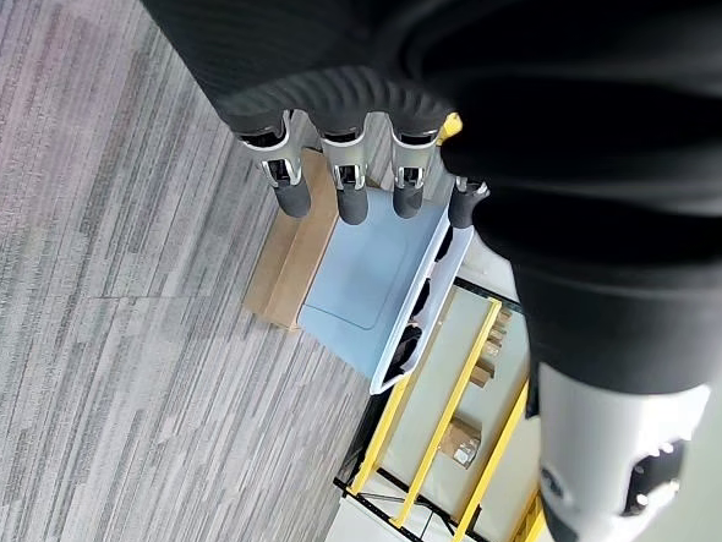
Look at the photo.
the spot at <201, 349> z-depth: 0.927 m
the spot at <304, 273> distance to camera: 0.925 m
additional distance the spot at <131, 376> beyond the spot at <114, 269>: 0.115 m
